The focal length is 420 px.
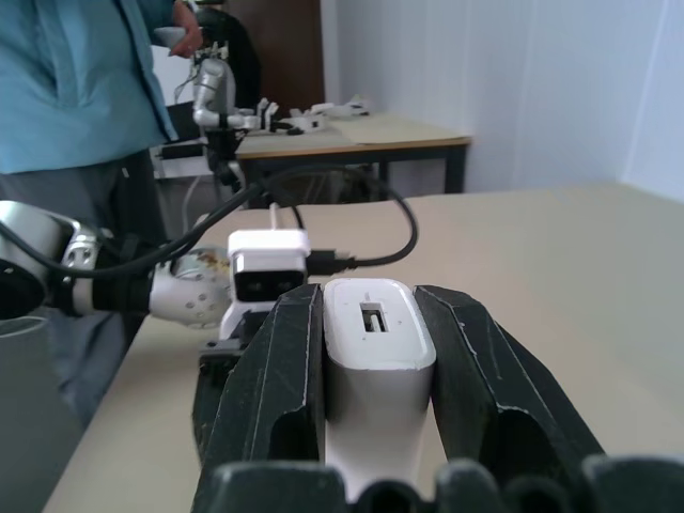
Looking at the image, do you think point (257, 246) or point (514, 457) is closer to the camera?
point (514, 457)

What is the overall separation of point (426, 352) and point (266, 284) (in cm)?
18.8

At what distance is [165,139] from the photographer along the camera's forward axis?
964 millimetres

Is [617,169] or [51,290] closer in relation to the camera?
[51,290]

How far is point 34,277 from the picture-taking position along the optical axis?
0.290 m

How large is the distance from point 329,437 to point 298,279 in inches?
6.79

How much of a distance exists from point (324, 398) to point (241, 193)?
21.2cm

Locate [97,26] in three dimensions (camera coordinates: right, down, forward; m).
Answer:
(-0.447, -0.431, 0.782)

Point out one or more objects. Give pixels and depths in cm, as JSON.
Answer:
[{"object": "charger", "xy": [377, 333], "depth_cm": 8.4}, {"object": "blue shirt", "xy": [76, 96], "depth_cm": 78.4}]

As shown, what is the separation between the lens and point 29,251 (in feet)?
0.938

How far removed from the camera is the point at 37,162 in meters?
0.773

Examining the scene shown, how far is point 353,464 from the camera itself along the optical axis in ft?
0.297

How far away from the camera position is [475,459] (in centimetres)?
6.4

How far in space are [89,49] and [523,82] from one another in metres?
0.924

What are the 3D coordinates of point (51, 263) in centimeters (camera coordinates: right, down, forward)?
(-19.4, 0.5, 28.5)

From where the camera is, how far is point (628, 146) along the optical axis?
30.37 inches

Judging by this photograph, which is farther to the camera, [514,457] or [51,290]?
[51,290]

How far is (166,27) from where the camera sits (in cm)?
95.1
